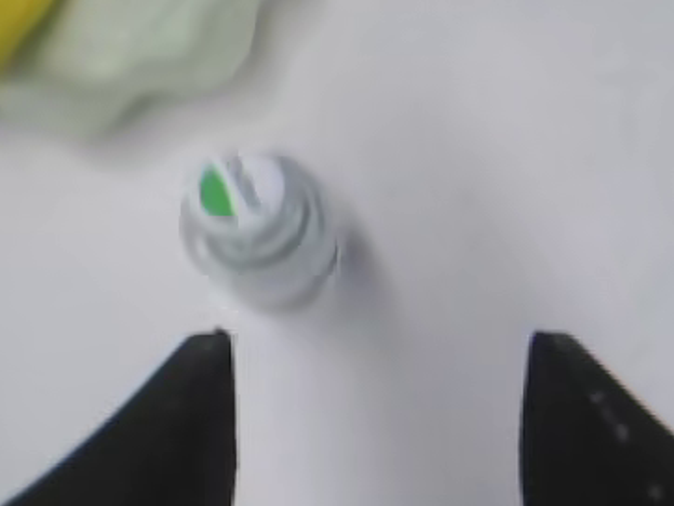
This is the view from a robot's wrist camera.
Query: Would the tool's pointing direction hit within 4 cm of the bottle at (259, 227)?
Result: No.
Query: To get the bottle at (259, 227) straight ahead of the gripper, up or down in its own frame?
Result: Down.
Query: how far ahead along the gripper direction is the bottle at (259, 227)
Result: 6.2 in.
